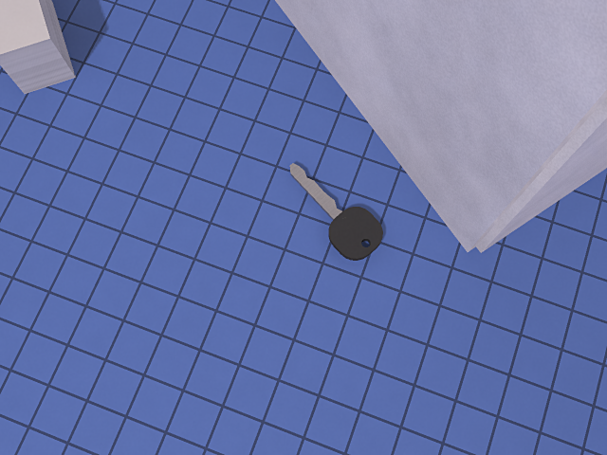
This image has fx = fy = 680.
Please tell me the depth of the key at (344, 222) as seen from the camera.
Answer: ~11.8 inches
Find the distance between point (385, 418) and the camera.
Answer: ~10.9 inches
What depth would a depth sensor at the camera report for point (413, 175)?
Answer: ~12.0 inches
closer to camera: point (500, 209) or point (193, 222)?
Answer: point (500, 209)
